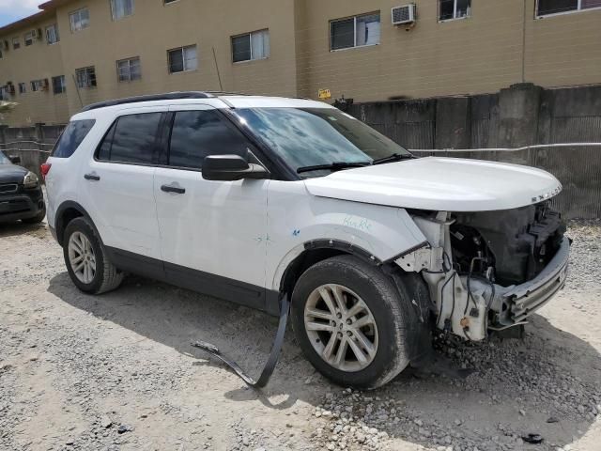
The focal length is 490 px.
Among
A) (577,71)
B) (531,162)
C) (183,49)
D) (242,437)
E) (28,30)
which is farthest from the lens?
(28,30)

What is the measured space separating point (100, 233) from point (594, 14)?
10346 millimetres

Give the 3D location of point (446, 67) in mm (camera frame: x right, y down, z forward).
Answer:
(3513, -3806, 11859)

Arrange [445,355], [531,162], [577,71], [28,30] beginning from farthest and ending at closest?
[28,30], [577,71], [531,162], [445,355]

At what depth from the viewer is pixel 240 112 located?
12.3 ft

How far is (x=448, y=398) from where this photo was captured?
3090 millimetres

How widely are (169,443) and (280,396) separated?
29.3 inches

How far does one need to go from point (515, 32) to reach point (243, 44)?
27.8 ft

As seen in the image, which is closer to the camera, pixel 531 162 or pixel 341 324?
pixel 341 324

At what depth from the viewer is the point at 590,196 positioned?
6711mm

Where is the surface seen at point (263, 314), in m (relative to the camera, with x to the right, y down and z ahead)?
(-0.33, 0.80, 4.44)

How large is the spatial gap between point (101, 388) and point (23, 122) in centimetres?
3004

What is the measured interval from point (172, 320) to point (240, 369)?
1.20m

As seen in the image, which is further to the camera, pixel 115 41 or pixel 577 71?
pixel 115 41

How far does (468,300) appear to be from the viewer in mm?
2805

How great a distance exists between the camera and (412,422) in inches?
113

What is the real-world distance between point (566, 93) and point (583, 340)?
14.3ft

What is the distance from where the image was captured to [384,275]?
9.64 ft

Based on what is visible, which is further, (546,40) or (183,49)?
(183,49)

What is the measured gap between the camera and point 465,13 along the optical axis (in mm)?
11539

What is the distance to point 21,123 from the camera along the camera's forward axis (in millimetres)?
28656

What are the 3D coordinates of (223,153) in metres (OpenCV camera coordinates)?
(-0.59, -0.54, 3.73)

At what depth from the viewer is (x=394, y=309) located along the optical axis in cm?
286
